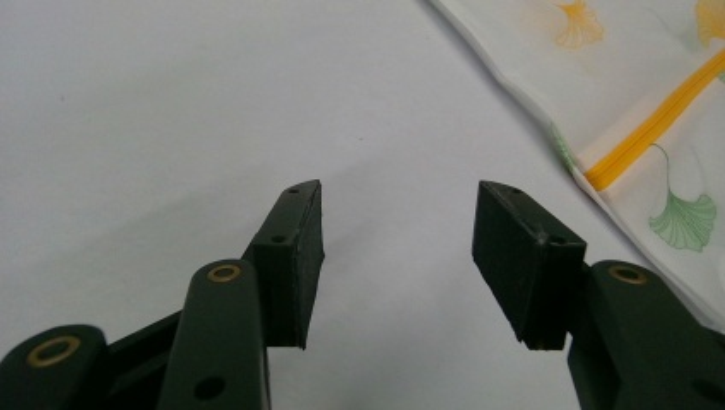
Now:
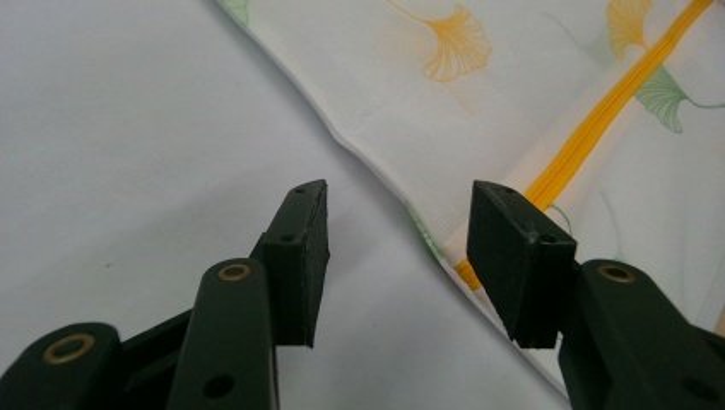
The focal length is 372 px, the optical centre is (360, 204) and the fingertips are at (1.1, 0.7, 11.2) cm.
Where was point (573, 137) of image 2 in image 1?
[668, 100]
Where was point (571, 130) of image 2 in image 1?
[666, 95]
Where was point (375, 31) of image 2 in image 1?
[521, 8]
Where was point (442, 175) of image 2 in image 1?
[570, 113]
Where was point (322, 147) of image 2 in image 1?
[484, 85]
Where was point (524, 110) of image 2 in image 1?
[630, 75]
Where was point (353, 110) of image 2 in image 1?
[509, 59]
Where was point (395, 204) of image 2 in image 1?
[536, 127]
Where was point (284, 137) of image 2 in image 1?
[459, 75]
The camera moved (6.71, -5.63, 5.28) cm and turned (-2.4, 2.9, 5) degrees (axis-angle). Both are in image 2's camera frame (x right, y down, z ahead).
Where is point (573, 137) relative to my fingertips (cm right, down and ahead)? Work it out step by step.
In image 1: (668, 100)
Lens distortion: small
Without the rotation = (668, 100) rotated by (2.4, -2.9, -5) degrees = (631, 62)
Shift in y = 62 − 137 = -75 px
Pixels from centre = 62 − 204 = -142 px
Depth = (focal length × move down − pixels from centre × move ahead) ÷ shift = (372 × (-5.63) − (-142) × 5.28) ÷ (-75) = (-2094.36 − (-749.76)) ÷ (-75) = -1344.6 ÷ (-75) = 17.9 cm
Right of the camera ≈ 10.4 cm
Down from the camera ≈ -3.2 cm
From the fingertips = (right, down, depth) − fingertips = (10.4, -3.2, 17.9) − (1.1, 0.7, 11.2) = (9.3, -3.9, 6.7) cm
Between the fingers? no
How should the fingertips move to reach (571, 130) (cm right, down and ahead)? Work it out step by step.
In image 1: (666, 95)
Lens distortion: small
Without the rotation = (666, 95) rotated by (2.4, -2.9, -5) degrees = (629, 57)
Shift in y = 57 − 130 = -73 px
Pixels from centre = 57 − 204 = -147 px
Depth = (focal length × move down − pixels from centre × move ahead) ÷ shift = (372 × (-5.63) − (-147) × 5.28) ÷ (-73) = (-2094.36 − (-776.16)) ÷ (-73) = -1318.2 ÷ (-73) = 18.1 cm
Right of the camera ≈ 10.4 cm
Down from the camera ≈ -3.6 cm
From the fingertips = (right, down, depth) − fingertips = (10.4, -3.6, 18.1) − (1.1, 0.7, 11.2) = (9.3, -4.3, 6.9) cm
Between the fingers? no
